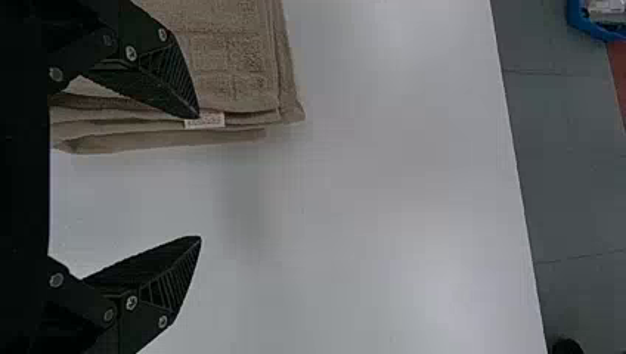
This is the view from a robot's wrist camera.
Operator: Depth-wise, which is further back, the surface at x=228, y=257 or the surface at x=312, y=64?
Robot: the surface at x=312, y=64
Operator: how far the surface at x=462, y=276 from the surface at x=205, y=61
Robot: roughly 11.1 inches
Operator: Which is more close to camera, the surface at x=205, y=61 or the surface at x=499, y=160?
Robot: the surface at x=205, y=61
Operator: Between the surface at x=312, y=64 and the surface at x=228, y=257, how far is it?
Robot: roughly 7.0 inches
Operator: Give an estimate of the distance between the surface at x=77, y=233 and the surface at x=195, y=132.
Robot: roughly 4.1 inches
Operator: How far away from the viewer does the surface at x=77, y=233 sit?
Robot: roughly 8.5 inches
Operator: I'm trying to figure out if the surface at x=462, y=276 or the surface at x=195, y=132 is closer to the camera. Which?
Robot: the surface at x=195, y=132
